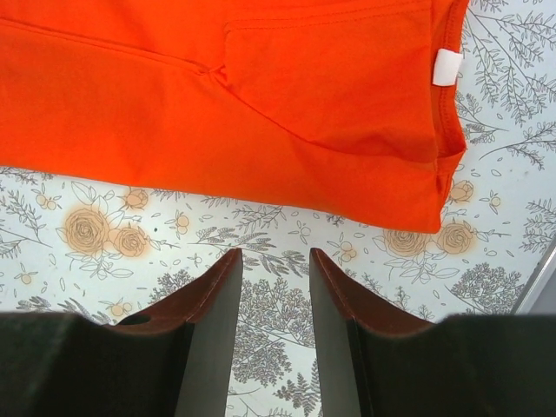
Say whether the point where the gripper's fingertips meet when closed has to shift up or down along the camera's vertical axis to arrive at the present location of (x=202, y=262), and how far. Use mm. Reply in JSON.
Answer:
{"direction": "down", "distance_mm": 25}

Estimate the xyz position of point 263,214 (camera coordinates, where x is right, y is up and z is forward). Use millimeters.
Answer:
(-13, -2, 291)

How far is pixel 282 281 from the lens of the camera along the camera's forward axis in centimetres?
30.0

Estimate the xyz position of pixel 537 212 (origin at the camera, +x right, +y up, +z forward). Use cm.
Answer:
(21.4, 0.0, 27.9)

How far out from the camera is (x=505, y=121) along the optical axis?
270 mm

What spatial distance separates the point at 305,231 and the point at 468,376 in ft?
0.856

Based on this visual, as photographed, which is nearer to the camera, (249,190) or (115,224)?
(249,190)

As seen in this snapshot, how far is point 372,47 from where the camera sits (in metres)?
0.251

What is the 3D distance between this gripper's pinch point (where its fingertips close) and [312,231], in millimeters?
146

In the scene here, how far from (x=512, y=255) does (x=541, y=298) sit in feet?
0.162

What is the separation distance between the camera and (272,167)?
27.2cm

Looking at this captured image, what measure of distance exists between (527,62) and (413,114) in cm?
10.7

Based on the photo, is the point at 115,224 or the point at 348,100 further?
the point at 115,224

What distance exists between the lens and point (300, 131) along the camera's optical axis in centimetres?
26.6

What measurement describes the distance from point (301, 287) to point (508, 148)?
204 mm

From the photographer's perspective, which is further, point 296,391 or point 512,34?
point 296,391

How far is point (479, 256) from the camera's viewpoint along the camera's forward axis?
287mm

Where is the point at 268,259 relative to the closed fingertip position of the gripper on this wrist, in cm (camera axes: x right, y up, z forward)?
(-0.8, -2.2, 14.8)

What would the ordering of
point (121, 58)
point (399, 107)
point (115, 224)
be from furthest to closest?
point (115, 224) → point (121, 58) → point (399, 107)

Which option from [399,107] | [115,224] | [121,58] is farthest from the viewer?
[115,224]

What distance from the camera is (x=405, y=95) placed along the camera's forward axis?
0.249 meters

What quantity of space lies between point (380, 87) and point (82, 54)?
235mm

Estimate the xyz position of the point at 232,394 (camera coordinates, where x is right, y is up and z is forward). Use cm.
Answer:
(-4.3, -17.2, 31.9)

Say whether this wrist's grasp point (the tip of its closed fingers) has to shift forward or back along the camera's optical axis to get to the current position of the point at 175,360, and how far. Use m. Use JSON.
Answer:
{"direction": "back", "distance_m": 0.094}

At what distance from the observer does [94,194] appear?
0.973 ft

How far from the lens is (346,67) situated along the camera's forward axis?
255mm

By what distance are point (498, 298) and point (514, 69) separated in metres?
0.188
